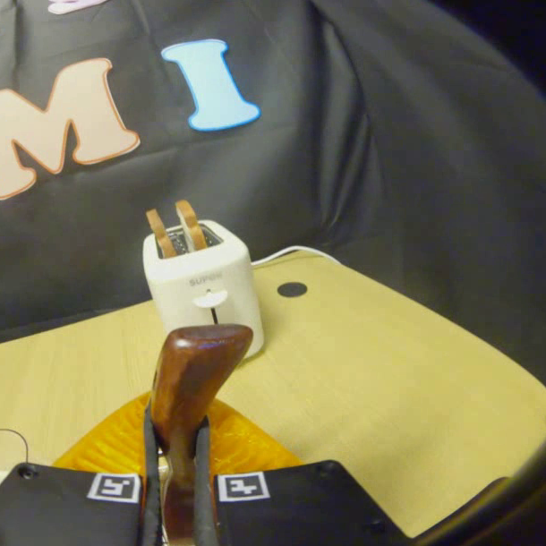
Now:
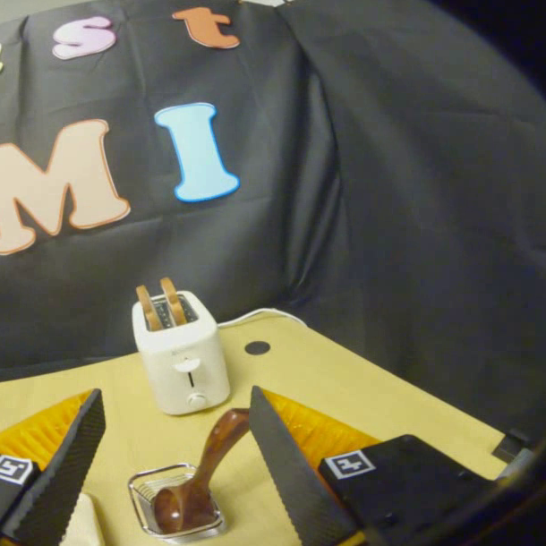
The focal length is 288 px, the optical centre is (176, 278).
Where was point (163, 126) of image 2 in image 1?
[171, 61]
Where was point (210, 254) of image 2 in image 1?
[233, 186]
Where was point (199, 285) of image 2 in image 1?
[221, 218]
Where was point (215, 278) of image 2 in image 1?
[239, 213]
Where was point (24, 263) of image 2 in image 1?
[26, 208]
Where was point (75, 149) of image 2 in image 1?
[76, 87]
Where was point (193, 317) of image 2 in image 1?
[216, 240]
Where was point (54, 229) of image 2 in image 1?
[56, 167]
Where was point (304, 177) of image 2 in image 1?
[330, 110]
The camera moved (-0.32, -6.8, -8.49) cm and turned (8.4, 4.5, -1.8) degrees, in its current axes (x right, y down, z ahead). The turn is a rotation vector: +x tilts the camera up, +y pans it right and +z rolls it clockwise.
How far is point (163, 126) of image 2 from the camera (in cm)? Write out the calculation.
In image 1: (171, 61)
Lens distortion: too large to triangulate
Depth by eye ≈ 68.1 cm
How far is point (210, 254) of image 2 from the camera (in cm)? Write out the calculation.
In image 1: (233, 186)
Lens distortion: too large to triangulate
Depth by eye ≈ 73.7 cm
